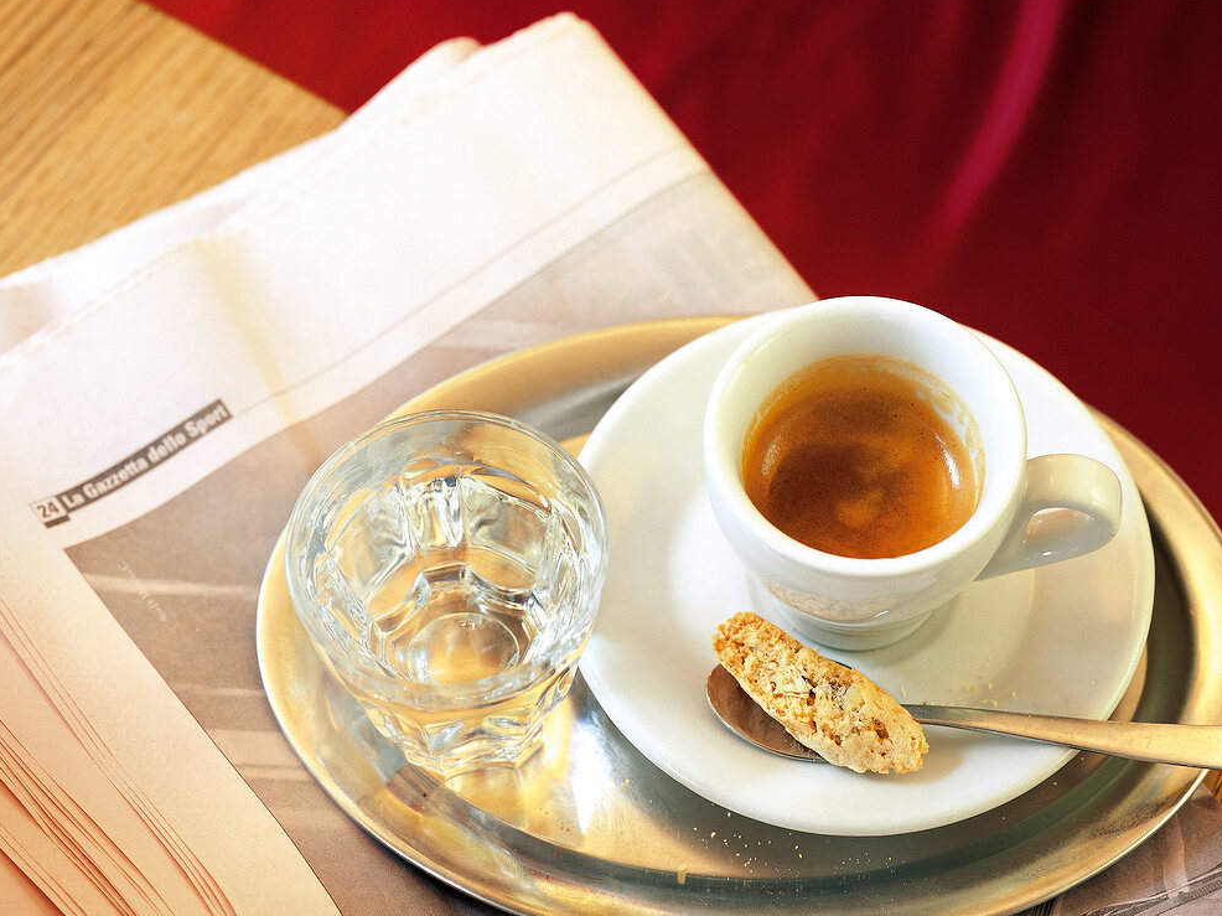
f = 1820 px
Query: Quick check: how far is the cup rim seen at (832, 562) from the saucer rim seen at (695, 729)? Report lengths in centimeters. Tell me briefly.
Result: ~5.2 centimeters
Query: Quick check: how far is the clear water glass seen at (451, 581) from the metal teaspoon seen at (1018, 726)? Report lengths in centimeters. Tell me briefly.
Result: ~13.7 centimeters
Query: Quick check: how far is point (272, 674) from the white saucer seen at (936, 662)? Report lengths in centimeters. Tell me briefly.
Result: ~14.9 centimeters
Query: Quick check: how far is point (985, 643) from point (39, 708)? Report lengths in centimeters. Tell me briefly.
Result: ~21.0 centimeters
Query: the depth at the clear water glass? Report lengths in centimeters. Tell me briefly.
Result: Around 42.7 centimeters.
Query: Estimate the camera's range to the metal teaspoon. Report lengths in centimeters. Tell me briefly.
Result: That's 37.1 centimeters.
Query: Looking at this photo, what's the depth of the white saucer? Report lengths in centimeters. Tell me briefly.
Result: Close to 39.2 centimeters.
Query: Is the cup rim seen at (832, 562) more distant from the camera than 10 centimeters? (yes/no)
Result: yes
